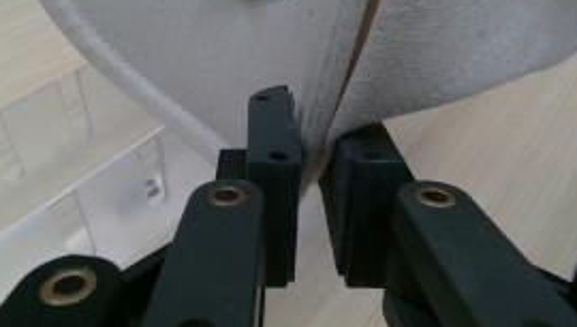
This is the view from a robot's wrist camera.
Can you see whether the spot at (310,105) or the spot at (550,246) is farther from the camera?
the spot at (550,246)
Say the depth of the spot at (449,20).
8.3cm
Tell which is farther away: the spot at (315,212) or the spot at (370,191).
the spot at (315,212)
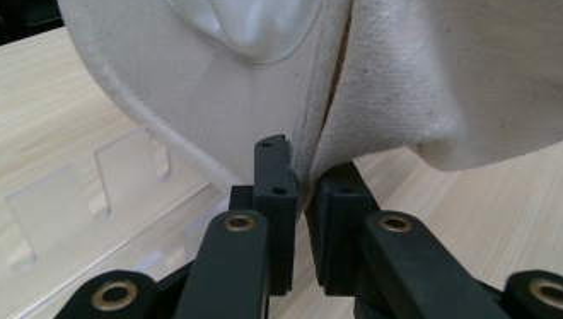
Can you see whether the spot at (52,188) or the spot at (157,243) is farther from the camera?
the spot at (157,243)
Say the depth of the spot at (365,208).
8.5cm
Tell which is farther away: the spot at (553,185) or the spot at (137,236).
the spot at (553,185)
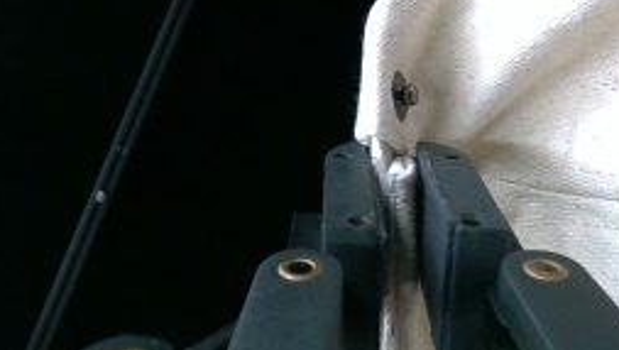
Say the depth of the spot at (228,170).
117.3cm
